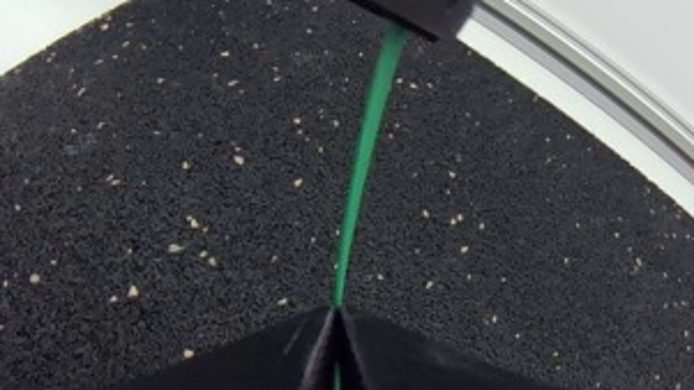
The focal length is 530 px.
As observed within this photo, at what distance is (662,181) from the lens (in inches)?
18.35

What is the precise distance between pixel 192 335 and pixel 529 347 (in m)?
0.188

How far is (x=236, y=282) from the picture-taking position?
0.829 feet

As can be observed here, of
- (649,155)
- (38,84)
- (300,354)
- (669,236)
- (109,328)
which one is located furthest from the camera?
(649,155)

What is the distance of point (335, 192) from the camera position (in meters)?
0.306

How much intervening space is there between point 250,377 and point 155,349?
0.596ft

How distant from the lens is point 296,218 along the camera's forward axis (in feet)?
0.940

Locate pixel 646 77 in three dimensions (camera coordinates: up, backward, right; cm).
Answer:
(12.7, -49.9, 33.0)

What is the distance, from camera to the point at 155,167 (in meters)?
0.274

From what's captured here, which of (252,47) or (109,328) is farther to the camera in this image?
(252,47)

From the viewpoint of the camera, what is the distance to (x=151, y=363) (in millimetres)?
215

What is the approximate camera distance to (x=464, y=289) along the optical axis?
11.65 inches

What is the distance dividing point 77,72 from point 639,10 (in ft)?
1.694

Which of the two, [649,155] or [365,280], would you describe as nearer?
[365,280]

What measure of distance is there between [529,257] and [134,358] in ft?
0.800

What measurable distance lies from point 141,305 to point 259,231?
0.245 ft

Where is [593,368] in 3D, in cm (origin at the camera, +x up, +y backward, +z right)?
(-10.9, -29.2, 15.5)

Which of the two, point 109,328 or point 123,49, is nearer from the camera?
point 109,328

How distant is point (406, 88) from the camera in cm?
38.5

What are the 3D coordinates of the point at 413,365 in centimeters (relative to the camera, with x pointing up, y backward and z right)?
(-2.2, -6.5, 0.9)

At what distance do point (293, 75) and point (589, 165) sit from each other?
0.838 feet

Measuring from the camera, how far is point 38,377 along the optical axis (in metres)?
0.191

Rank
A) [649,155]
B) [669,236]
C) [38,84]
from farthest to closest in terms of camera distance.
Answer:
1. [649,155]
2. [669,236]
3. [38,84]
